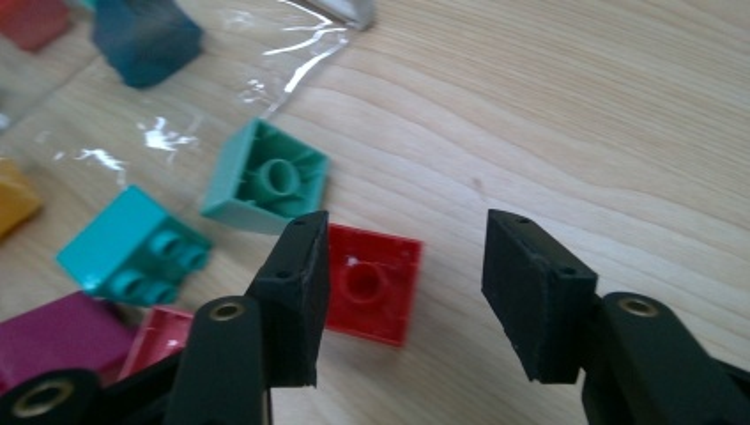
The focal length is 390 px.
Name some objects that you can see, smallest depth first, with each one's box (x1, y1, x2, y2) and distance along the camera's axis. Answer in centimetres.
1. teal toy block: [57, 186, 210, 306], 11.6 cm
2. red toy block: [0, 292, 134, 393], 12.2 cm
3. red toy block: [325, 225, 423, 347], 12.8 cm
4. teal toy block: [202, 119, 329, 234], 12.8 cm
5. red toy block: [119, 306, 193, 379], 12.9 cm
6. clear plastic bag: [0, 0, 350, 211], 18.0 cm

